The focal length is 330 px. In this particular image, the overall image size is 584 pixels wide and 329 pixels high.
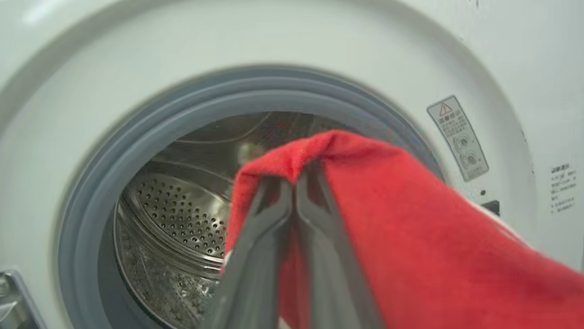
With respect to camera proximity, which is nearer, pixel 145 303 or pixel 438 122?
pixel 438 122

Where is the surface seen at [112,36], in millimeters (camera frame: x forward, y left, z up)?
(215, 118, 85)

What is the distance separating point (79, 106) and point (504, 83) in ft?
1.039

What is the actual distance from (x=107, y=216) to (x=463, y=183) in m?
0.299

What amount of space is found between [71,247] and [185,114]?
5.41 inches

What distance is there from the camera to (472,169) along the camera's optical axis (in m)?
0.294

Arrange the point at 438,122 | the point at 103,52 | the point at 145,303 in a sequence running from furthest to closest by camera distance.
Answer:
the point at 145,303
the point at 438,122
the point at 103,52

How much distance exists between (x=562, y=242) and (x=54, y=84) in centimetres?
44.8

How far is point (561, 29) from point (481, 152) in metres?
0.115

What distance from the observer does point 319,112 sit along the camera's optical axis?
25.6 cm

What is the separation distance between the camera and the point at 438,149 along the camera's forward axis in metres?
0.283

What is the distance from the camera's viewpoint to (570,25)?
247 mm

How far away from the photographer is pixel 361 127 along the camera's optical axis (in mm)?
261

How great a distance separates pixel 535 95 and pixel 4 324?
0.447m

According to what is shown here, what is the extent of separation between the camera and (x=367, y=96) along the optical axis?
0.845ft

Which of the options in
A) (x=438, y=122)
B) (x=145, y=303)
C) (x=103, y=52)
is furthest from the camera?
(x=145, y=303)

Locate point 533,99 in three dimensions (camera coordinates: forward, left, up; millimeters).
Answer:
(261, -197, 53)

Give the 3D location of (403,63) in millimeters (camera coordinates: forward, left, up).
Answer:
(253, -87, 79)

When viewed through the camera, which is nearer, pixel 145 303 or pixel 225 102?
pixel 225 102

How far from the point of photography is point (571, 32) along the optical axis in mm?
249

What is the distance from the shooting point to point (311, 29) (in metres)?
0.233

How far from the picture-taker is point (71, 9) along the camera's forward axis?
0.196m

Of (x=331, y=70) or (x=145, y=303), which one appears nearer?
(x=331, y=70)
